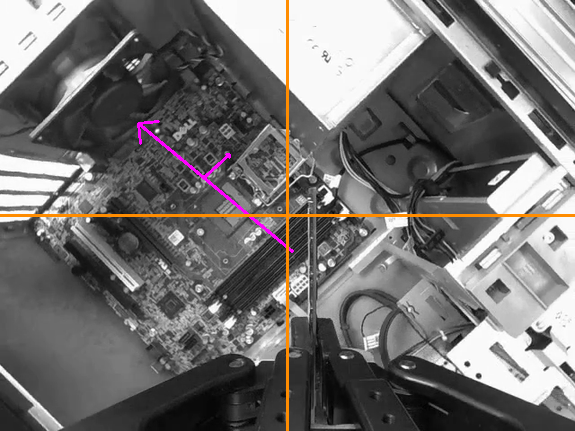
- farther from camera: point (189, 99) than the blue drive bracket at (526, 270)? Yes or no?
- Yes
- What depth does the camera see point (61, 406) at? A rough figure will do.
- 247 mm
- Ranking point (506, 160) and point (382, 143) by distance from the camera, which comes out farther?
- Point (382, 143)
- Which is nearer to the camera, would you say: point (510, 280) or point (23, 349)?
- Point (510, 280)
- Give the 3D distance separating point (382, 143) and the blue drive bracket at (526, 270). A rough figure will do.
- 190 mm
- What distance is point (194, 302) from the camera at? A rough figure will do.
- 359 mm
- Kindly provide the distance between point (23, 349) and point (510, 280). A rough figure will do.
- 330 mm
